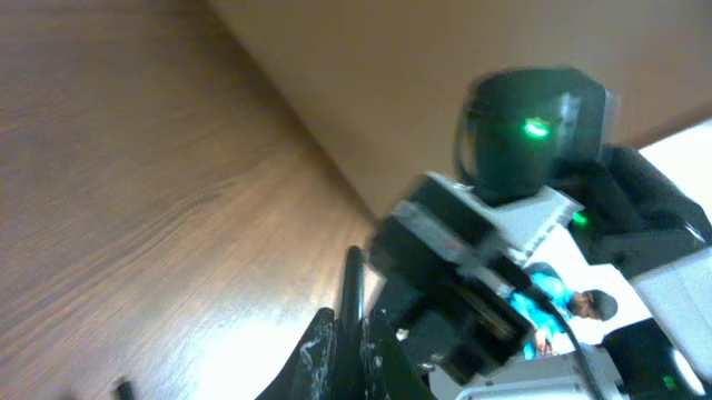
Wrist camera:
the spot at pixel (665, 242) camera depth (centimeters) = 20.9
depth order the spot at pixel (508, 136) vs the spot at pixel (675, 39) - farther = spot at pixel (675, 39)
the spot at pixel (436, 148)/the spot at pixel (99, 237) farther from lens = spot at pixel (436, 148)
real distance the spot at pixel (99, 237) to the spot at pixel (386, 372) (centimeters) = 41.9
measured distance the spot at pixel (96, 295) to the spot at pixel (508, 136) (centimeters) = 39.0
